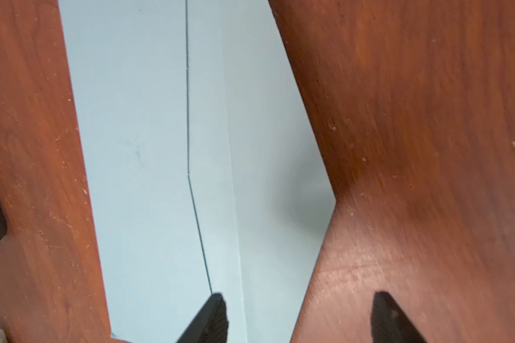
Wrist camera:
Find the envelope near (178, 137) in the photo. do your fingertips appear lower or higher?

lower

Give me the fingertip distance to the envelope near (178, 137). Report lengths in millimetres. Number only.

102

